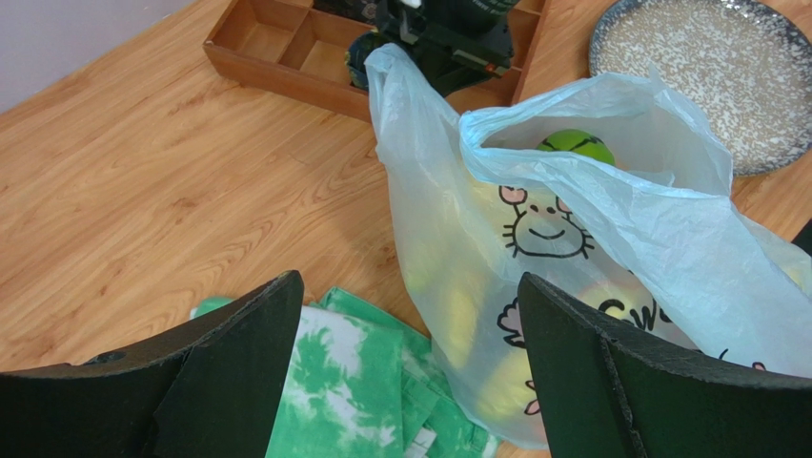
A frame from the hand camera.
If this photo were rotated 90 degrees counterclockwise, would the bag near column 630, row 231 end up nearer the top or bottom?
Top
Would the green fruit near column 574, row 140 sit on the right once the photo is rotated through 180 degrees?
No
